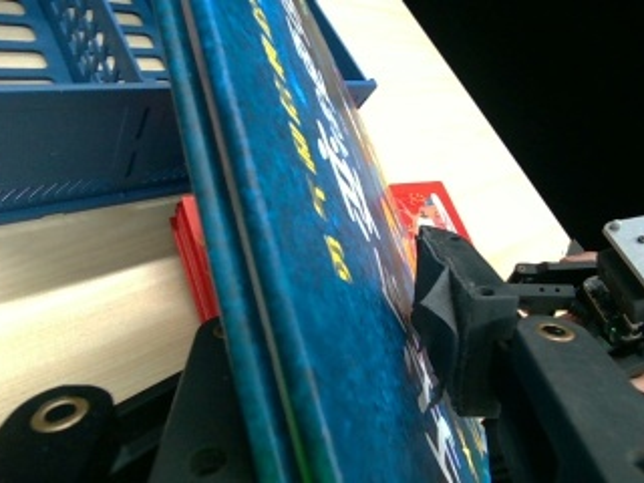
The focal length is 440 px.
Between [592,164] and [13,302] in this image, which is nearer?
[13,302]

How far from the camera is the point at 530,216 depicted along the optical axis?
52.8 cm

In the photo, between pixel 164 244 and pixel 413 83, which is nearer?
pixel 164 244

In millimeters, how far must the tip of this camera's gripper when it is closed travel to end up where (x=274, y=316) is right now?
63

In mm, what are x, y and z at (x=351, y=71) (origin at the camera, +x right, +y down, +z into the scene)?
(22, -127, 324)

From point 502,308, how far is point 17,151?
0.218 m

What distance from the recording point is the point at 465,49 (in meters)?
1.095

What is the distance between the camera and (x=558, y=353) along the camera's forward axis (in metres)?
0.066

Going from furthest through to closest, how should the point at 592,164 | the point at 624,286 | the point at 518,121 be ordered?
1. the point at 518,121
2. the point at 592,164
3. the point at 624,286

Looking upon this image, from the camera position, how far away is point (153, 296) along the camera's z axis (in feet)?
0.842

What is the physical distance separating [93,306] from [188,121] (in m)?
0.210

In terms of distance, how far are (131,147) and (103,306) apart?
8.8 centimetres

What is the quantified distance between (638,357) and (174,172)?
0.311m

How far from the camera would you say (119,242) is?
26.2 cm

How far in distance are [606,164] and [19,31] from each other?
1054 mm

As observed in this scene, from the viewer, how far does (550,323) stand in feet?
0.244

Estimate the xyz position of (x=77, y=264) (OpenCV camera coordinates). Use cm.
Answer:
(-13.6, 1.3, 24.4)

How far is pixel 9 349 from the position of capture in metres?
0.210

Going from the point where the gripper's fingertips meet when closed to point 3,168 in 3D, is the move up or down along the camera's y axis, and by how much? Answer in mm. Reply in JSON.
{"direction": "up", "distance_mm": 41}

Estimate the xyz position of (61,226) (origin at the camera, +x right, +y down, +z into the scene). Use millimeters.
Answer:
(-148, -9, 249)

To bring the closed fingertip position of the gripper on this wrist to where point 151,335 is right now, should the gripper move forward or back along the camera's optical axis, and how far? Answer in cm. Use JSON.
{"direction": "forward", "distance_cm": 13.4}

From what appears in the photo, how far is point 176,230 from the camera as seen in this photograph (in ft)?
0.864

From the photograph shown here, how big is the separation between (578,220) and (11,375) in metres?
1.158

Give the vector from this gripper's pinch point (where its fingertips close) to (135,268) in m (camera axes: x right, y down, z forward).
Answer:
(-0.123, 0.010, 0.147)

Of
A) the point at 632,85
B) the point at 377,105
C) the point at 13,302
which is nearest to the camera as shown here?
the point at 13,302

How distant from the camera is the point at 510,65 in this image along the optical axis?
1.020 metres

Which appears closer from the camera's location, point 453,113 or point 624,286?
point 624,286
